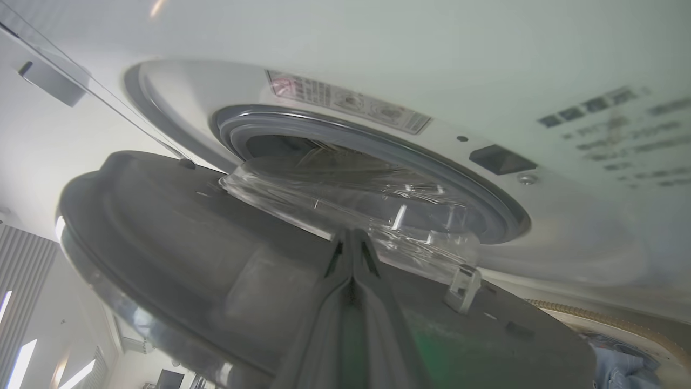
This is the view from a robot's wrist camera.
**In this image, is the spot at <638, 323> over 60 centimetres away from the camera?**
No.

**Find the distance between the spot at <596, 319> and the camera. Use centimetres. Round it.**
34 centimetres.

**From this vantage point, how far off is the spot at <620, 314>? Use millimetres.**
307 millimetres.

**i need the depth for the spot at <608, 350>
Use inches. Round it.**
14 inches.

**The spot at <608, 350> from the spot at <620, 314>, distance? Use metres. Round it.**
0.10 metres.

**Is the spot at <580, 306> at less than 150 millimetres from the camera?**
No.

